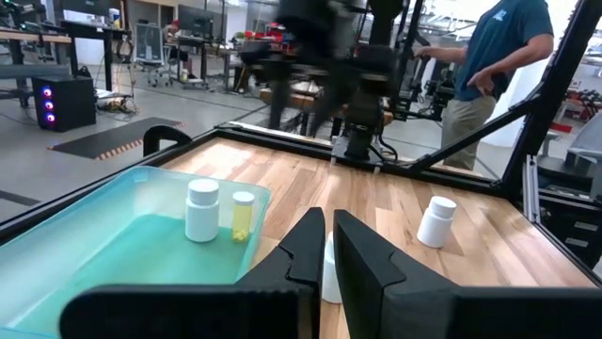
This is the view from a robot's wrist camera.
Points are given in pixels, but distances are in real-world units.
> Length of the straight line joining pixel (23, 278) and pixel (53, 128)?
349 centimeters.
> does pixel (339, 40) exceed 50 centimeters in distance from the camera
No.
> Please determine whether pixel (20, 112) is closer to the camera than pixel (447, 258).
No.
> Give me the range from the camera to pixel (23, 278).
27 centimeters.
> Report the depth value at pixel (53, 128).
294 centimeters.
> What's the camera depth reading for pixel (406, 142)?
325 centimeters.
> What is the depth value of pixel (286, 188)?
58 centimeters.
